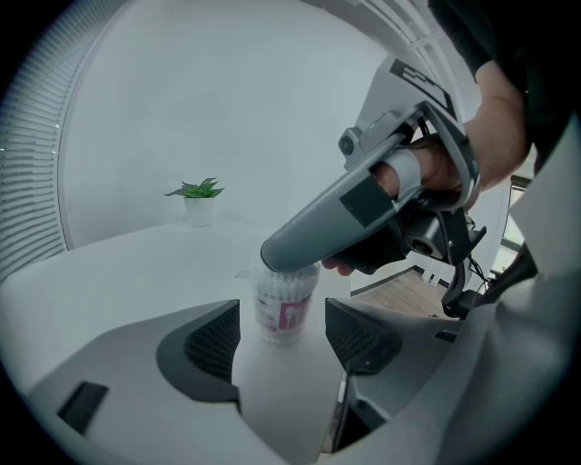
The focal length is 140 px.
the cotton swab container seen at (286, 292)-the spot at (322, 134) closer to camera = The cotton swab container seen at (286, 292)
the spot at (239, 242) depth value = 33.7 centimetres
the cotton swab container seen at (286, 292) distance from the spot at (239, 242) = 28.3 centimetres
